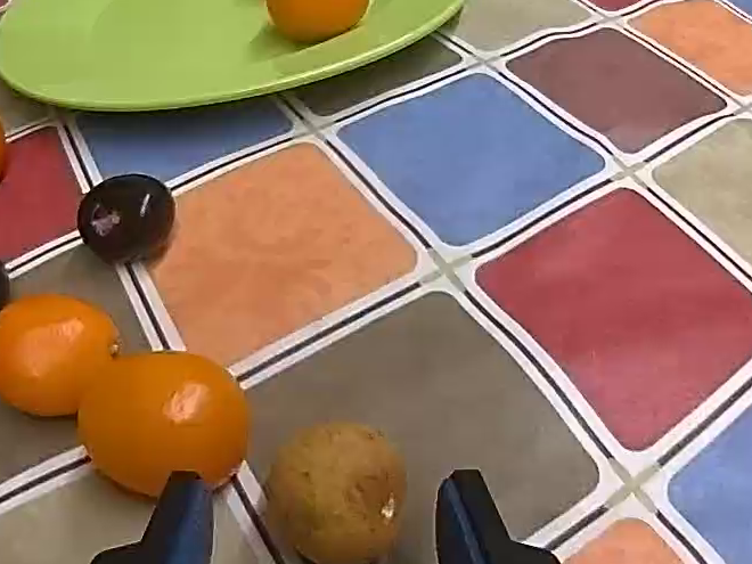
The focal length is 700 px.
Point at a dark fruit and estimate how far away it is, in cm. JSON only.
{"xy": [127, 217], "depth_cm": 18.9}
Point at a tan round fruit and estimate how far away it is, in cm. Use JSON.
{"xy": [335, 489], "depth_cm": 12.8}
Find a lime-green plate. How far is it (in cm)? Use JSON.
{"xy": [145, 21], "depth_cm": 29.7}
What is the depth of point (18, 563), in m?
0.14
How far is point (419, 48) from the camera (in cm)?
26.6
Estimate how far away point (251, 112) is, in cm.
24.6
